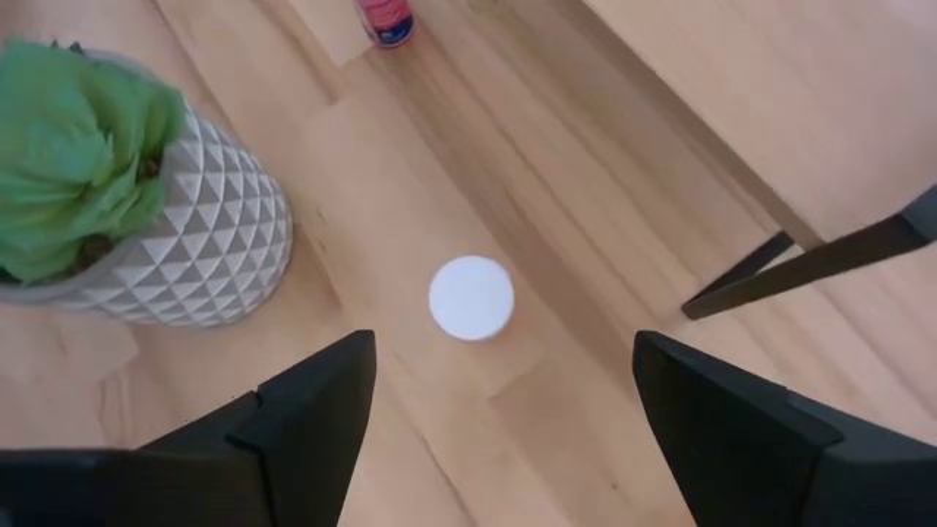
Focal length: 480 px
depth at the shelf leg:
16.4 cm
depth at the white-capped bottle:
25.0 cm
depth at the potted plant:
19.2 cm
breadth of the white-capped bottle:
4.5 cm
